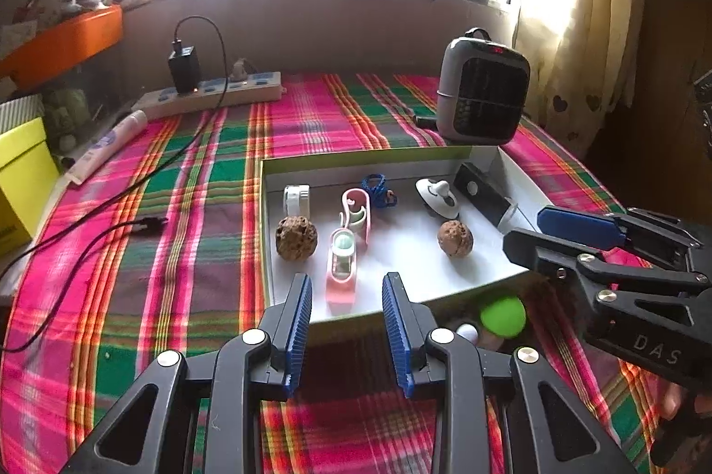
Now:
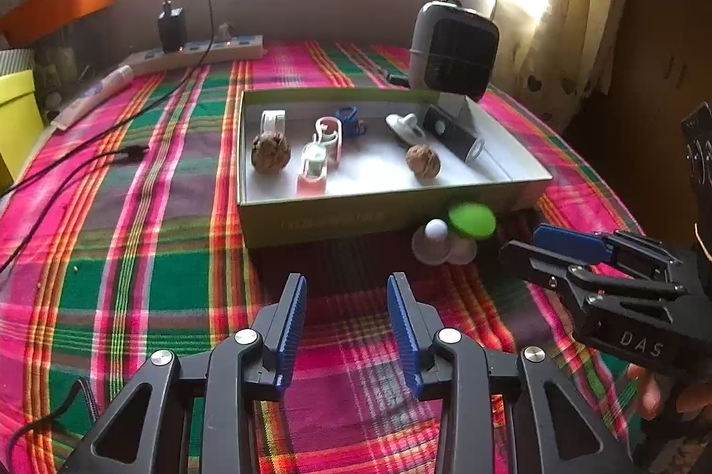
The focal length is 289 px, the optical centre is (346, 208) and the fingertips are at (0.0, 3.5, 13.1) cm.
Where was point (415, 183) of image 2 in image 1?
[448, 266]
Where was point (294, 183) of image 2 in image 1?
[323, 281]
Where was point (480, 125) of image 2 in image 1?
[513, 181]
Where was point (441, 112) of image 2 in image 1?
[473, 170]
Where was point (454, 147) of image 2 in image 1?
[486, 209]
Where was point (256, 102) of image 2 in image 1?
[277, 170]
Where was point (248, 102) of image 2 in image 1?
[268, 170]
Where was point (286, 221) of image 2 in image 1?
[317, 334]
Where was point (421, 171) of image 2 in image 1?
[454, 253]
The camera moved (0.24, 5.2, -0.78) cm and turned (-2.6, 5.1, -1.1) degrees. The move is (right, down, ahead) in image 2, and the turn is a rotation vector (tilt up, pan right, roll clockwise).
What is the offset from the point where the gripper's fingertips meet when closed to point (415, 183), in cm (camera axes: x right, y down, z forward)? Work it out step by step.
Same point in image 1: (448, 266)
Lens distortion: small
With the camera's turn undone = (448, 266) rotated by (2.6, -5.1, 1.1) degrees = (418, 253)
Disparity in y = 253 − 183 = 70 px
Pixels from centre = 253 − 208 = 45 px
Depth = (focal length × move down − pixels from centre × move ahead) / disparity = (289 × 5.2 − 45 × (-0.78)) / 70 = (1502.8 − (-35.1)) / 70 = 1537.9 / 70 = 22.0 cm
Right of the camera = (x − centre x) × depth / focal length = (415 − 346) × 22.0 / 289 = 5.3 cm
Down from the camera = (y − centre y) × depth / focal length = (183 − 208) × 22.0 / 289 = -1.9 cm
Offset = (right, down, depth) − fingertips = (5.3, -1.9, 22.0) − (0.0, 3.5, 13.1) = (5.3, -5.4, 8.9) cm
If I closed now, would that point be between the fingertips? no
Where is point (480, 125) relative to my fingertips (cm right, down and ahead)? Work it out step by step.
Same point in image 1: (513, 181)
Lens distortion: too large to triangulate
Depth ≈ 27.9 cm
Right of the camera ≈ 14.5 cm
Down from the camera ≈ -8.9 cm
Offset = (right, down, depth) − fingertips = (14.5, -8.9, 27.9) − (0.0, 3.5, 13.1) = (14.5, -12.4, 14.8) cm
If I closed now, would that point be between the fingertips? no
